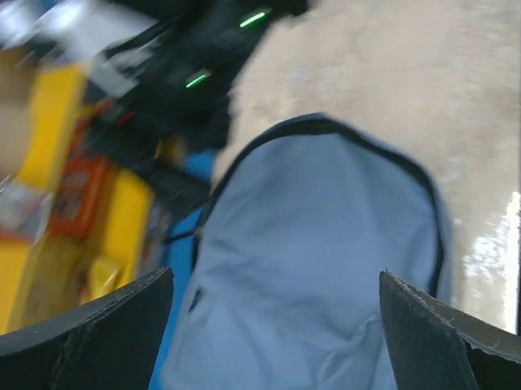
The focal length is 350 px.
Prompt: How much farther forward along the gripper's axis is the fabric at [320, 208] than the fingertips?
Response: The along-axis distance from the fingertips to the fabric at [320, 208] works out to 19.5 cm.

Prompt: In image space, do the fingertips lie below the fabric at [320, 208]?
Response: Yes.

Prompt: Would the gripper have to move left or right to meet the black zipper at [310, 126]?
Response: To line up with the black zipper at [310, 126], the gripper must shift right.

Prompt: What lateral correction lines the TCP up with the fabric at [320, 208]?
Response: The TCP must translate sideways to align with the fabric at [320, 208], by 4.0 cm to the right.

